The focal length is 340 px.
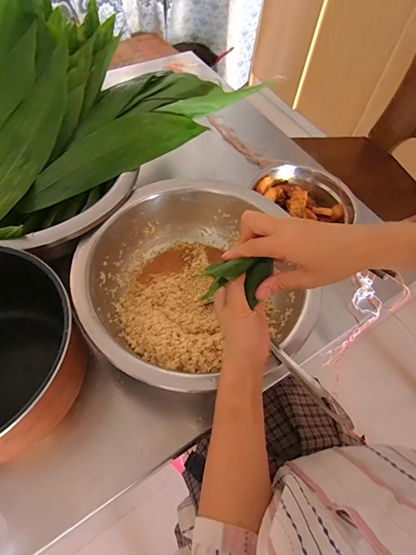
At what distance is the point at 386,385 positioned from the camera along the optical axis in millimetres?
1120

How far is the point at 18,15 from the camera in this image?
20.56 inches

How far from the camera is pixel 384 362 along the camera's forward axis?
1.18 metres

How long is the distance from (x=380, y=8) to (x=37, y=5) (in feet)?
4.28

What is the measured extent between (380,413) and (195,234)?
881 mm

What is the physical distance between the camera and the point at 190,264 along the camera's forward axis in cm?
54.8

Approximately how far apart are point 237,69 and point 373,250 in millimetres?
1843

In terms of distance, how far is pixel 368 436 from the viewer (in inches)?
39.24

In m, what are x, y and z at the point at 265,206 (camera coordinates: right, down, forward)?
(0.089, -0.110, 0.522)

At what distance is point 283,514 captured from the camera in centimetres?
25.0

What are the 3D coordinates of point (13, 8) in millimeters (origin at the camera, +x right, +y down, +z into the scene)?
(-297, -411, 514)

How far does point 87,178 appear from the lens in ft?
1.67

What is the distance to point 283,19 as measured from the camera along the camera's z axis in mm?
1793

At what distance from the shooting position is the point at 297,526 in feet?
0.79

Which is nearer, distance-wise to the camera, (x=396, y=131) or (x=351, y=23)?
(x=396, y=131)

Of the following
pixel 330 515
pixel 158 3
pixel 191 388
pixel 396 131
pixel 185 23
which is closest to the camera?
pixel 330 515

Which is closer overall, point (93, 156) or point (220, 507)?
point (220, 507)

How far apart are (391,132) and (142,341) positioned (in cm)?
112.8

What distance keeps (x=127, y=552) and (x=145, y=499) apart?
0.401 ft

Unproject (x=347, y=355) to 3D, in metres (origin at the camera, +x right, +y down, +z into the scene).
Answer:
(0.471, 0.265, 1.138)

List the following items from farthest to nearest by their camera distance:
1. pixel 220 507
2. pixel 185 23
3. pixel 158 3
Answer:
1. pixel 185 23
2. pixel 158 3
3. pixel 220 507

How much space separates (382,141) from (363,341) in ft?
2.30

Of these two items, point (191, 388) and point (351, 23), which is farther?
point (351, 23)
